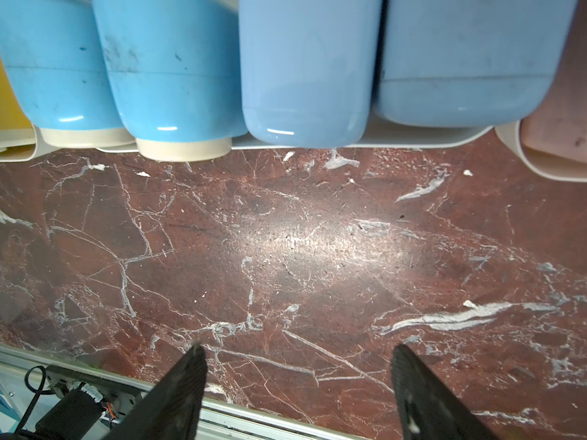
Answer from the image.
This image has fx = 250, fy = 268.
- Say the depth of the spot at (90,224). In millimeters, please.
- 278 mm or so.
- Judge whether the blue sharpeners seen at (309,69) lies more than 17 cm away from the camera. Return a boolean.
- false
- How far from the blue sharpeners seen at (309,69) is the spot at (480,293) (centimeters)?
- Roughly 20.1 cm.
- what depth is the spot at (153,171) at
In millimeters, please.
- The camera is 229 mm from the spot at (153,171).
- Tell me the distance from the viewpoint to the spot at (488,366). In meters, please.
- Its depth is about 0.212 m.
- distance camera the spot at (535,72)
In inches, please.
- Its depth is about 3.0 in.
